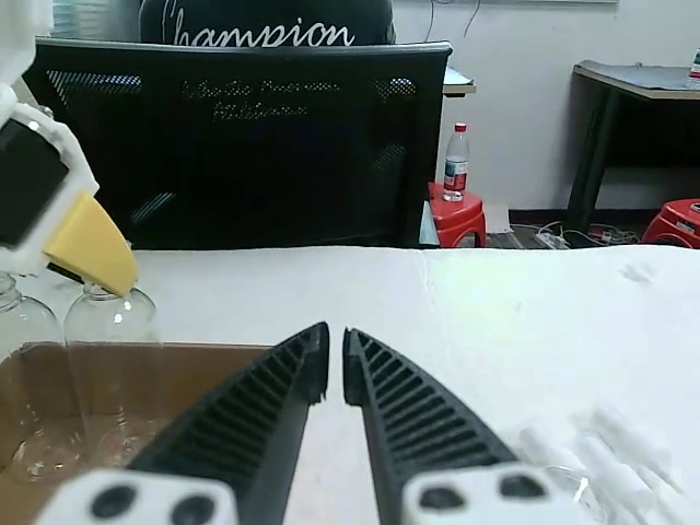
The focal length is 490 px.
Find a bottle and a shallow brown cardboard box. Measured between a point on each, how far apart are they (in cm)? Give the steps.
Bottle: pixel (457, 148), depth: about 138.8 cm
Shallow brown cardboard box: pixel (190, 369), depth: about 27.2 cm
Difference in the image plane: about 53.1 cm
Depth difference = 138.8 - 27.2 = 111.6 cm
Distance = sqrt(difference in the image plane^2 + depth difference^2) = sqrt(53.1^2 + 111.6^2) = 123.6 cm
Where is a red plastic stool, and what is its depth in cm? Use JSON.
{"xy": [461, 219], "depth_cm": 145.1}
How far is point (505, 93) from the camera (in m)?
2.034
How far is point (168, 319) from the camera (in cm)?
38.0
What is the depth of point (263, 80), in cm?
49.0
